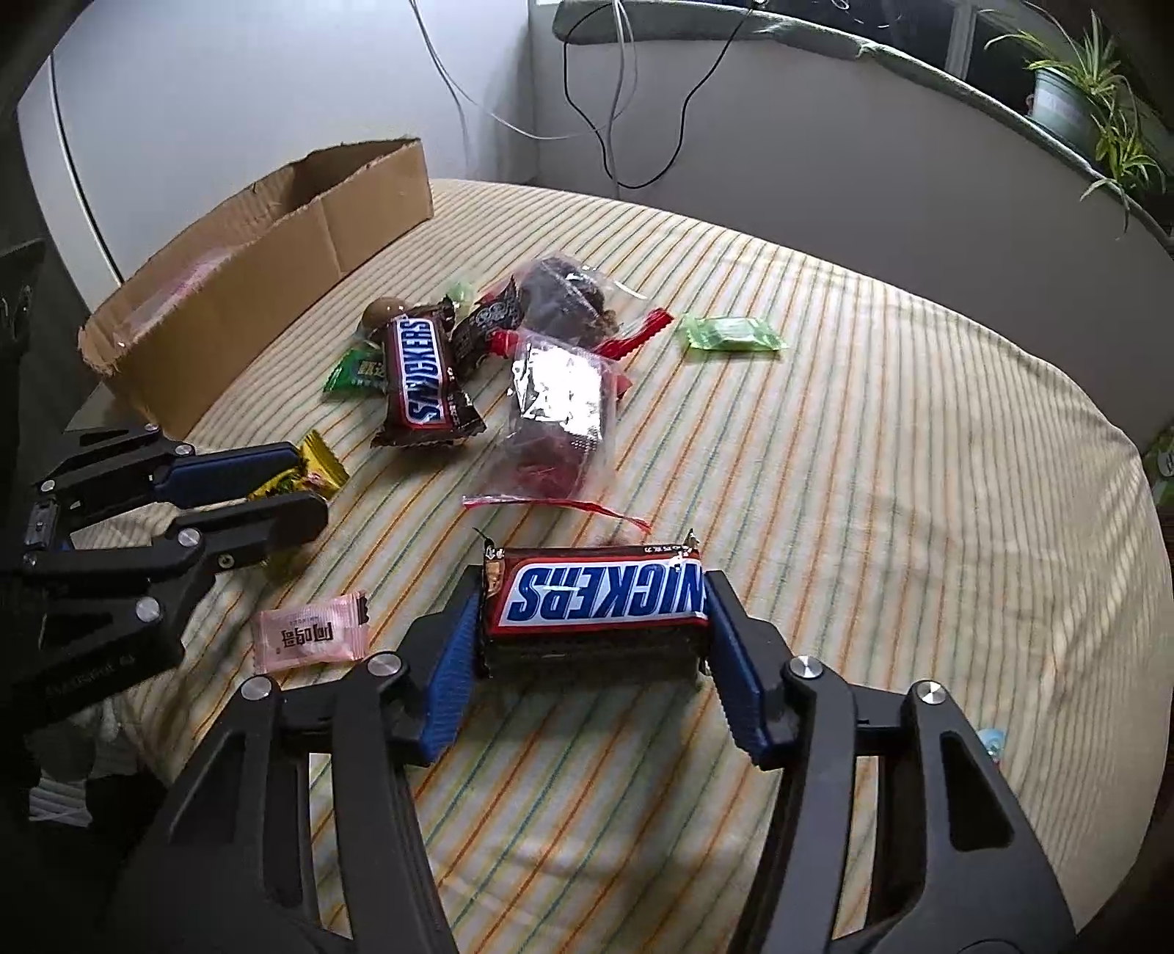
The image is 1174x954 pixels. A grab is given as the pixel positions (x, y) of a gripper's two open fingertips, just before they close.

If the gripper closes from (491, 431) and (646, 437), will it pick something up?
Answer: Yes

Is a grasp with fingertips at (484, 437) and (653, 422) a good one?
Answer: Yes

